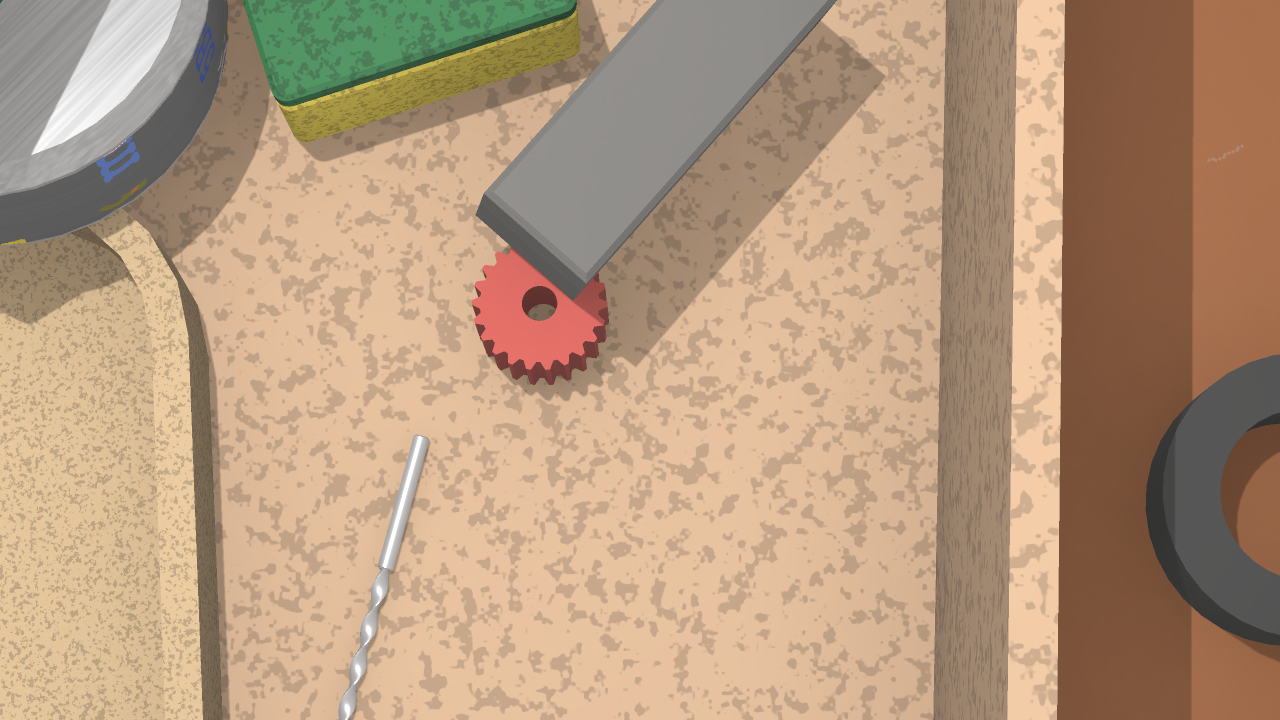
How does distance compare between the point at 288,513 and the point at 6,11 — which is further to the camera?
the point at 288,513

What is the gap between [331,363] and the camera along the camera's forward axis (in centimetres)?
55.6

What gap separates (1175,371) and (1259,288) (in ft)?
0.077

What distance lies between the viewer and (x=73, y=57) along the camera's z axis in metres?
0.507

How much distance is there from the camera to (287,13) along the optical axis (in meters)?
0.533

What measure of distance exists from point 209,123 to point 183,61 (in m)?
0.054

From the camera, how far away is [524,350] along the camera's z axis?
53.8cm

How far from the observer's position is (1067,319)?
56.0 centimetres

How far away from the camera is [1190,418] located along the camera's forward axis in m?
0.538

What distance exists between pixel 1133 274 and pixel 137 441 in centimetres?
19.4

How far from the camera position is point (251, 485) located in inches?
21.75

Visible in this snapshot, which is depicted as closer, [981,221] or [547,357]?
[981,221]

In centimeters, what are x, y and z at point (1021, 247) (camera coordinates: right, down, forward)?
(5.8, -1.7, 44.0)

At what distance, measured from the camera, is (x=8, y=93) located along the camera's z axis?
505 millimetres

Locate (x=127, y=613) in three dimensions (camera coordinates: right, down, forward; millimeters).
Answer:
(-96, 48, 546)

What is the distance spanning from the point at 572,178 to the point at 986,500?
0.323 ft

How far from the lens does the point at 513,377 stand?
1.818 ft

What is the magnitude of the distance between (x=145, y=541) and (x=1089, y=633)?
0.589 feet

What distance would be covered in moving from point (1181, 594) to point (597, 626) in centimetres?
11.1

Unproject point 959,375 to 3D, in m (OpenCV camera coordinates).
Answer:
(0.057, 0.003, 0.517)

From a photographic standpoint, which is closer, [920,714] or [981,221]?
[981,221]
